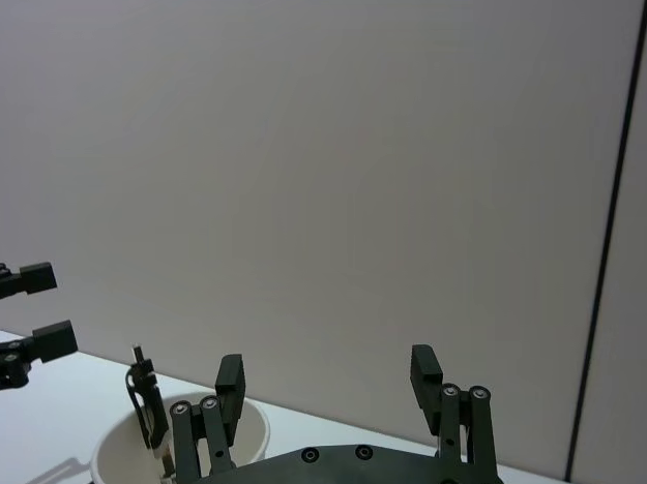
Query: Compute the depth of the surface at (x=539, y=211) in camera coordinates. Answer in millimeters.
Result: It's about 298 mm away.
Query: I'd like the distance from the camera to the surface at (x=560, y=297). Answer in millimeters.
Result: Roughly 305 mm from the viewpoint.
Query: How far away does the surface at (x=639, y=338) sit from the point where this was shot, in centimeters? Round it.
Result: 29 cm, roughly.
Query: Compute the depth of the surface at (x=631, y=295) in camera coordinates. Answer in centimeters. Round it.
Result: Approximately 29 cm.
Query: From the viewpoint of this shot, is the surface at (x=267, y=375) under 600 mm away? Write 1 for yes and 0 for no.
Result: 1
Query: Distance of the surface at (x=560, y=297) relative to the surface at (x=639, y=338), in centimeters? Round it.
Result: Around 6 cm.
